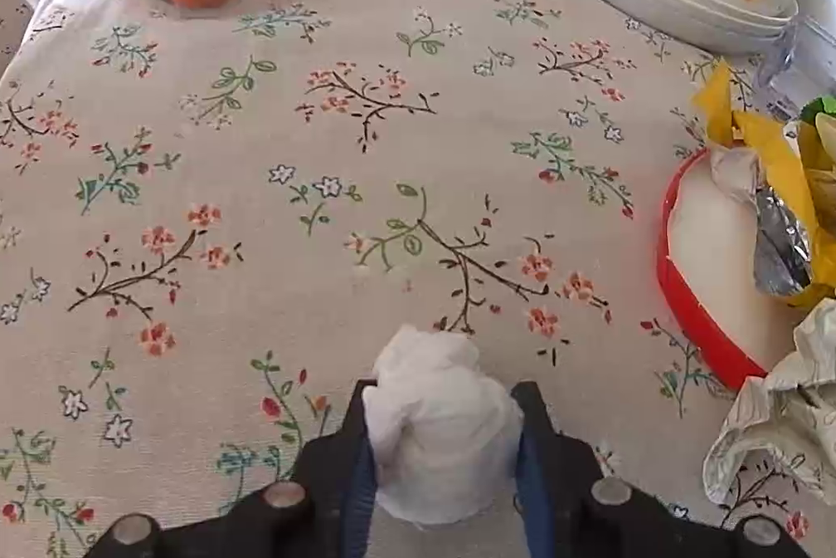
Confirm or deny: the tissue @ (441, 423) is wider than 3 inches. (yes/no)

no

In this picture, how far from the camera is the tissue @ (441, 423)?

10.2 centimeters.

